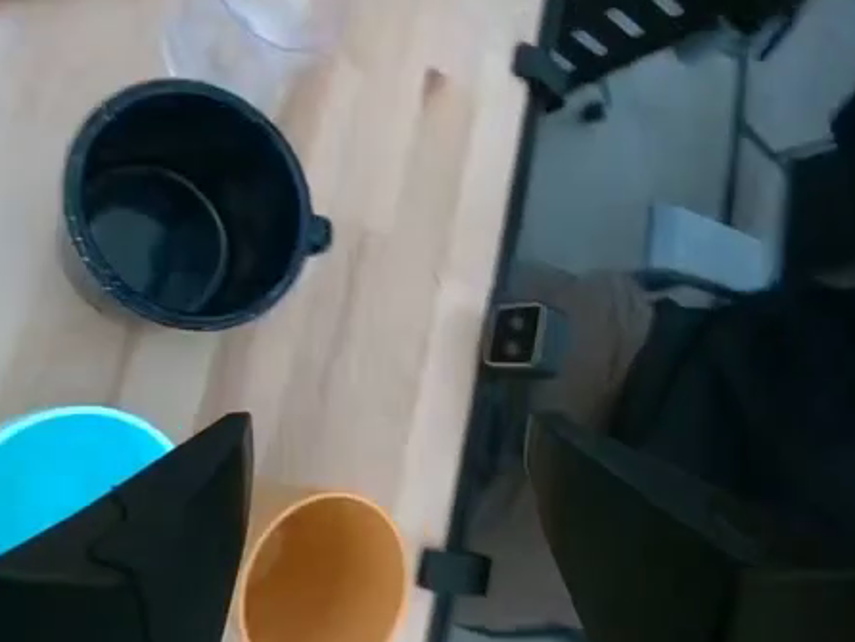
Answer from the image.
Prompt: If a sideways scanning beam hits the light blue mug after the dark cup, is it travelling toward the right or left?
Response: Left.

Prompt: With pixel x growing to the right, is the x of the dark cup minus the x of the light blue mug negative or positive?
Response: Positive.

